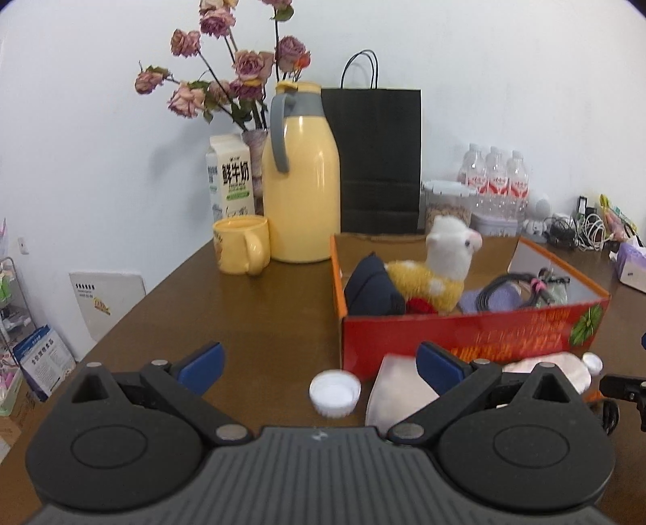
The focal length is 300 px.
camera range to the spot at (337, 390):
0.230 meters.
the spot at (255, 68) vs the spot at (554, 336) farther:
The spot at (255, 68).
the spot at (277, 185) distance to camera:
0.477 meters.
